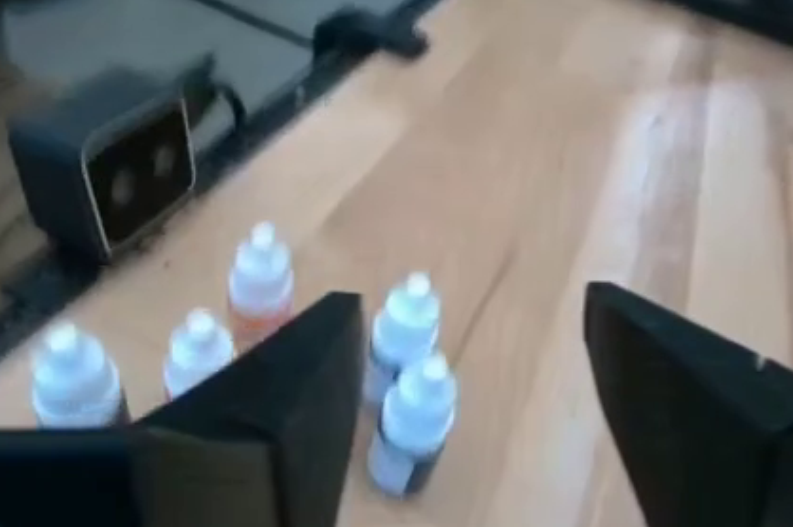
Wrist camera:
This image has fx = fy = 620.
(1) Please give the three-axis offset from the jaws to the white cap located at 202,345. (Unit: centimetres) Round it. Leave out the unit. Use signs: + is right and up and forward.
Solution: [-6, -2, +2]
